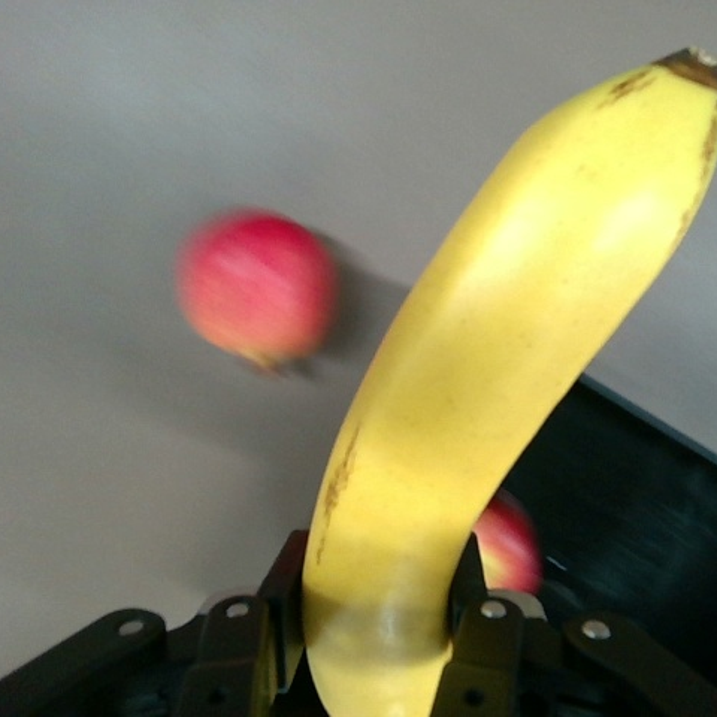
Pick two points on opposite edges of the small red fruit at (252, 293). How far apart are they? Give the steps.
True size ≈ 7.4 cm
Edge pixels: (227, 351), (286, 219)
Size in pixels = √((286 - 227)² + (351 - 219)²) = 145 px
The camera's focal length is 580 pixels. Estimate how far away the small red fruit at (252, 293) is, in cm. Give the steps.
Distance from the camera = focal length × true size / size in pixels = 580 × 7.4 / 145 = 29.6 cm
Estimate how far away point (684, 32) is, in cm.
31.3
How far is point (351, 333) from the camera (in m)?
0.355
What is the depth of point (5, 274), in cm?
35.2
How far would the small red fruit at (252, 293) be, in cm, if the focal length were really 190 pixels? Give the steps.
Distance from the camera = focal length × true size / size in pixels = 190 × 7.4 / 145 = 9.7 cm
